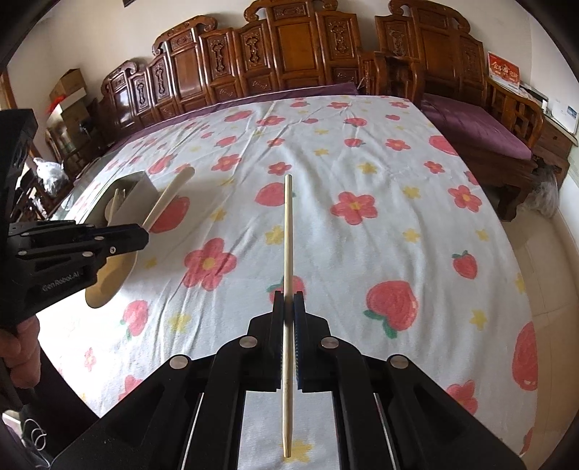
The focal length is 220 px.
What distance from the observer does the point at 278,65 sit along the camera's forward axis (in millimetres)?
942

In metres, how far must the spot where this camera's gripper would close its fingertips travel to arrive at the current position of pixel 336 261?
0.10

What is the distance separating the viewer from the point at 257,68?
96.8 centimetres

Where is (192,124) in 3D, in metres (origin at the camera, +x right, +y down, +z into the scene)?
(-0.306, -0.382, 0.590)

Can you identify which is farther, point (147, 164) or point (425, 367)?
point (147, 164)

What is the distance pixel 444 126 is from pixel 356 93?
0.46 metres

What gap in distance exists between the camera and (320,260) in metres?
0.22

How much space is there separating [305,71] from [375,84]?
22.23 inches

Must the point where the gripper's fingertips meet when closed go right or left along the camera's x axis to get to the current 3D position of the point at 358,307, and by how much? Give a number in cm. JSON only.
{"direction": "right", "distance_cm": 6.0}

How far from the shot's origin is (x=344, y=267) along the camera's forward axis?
20.9 centimetres

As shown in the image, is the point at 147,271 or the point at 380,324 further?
the point at 147,271

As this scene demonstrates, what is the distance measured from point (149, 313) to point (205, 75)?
1.42 metres

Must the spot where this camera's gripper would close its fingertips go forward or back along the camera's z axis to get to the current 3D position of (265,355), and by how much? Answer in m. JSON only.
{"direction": "back", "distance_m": 0.059}

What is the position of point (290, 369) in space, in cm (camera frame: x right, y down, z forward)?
(0.1, 7.0, 11.1)

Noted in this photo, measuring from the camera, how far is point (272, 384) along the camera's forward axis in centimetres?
6.1

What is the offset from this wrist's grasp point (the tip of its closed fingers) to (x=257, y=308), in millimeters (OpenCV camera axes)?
(-30, 23, 69)

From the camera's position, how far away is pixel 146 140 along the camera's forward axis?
635 mm

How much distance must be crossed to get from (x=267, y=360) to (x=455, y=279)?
205 mm

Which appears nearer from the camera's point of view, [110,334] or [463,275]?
[463,275]

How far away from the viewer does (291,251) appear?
145 millimetres

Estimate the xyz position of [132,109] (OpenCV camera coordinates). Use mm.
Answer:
(-1224, -1062, 1188)

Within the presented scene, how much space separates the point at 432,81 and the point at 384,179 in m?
1.16

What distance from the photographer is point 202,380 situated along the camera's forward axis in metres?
0.06

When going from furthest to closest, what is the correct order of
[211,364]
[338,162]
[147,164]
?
[147,164] > [338,162] > [211,364]

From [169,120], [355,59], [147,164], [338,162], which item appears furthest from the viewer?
[169,120]

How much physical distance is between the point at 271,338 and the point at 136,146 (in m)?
0.88

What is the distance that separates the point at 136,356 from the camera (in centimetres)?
17.9
